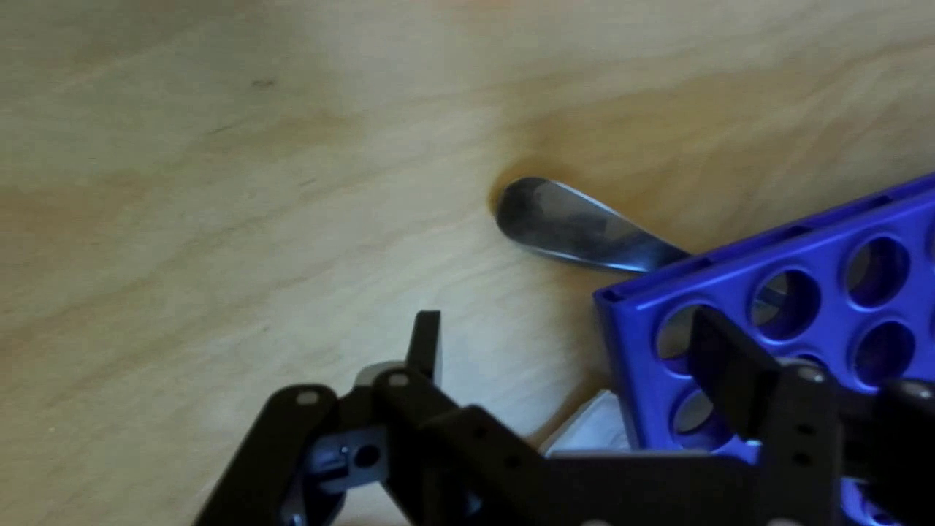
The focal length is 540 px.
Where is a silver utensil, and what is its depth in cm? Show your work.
Location: (577, 222)
Opposite edges: (581, 263), (602, 204)
Apparent size = √((602 − 581)² + (263 − 204)²) = 63 px
Real size ≈ 2.3 cm
Distance = focal length × real size / apparent size = 540 × 2.3 / 63 = 19.7 cm
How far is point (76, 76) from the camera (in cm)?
15.3
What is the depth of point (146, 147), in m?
0.162
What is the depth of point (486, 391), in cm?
21.4
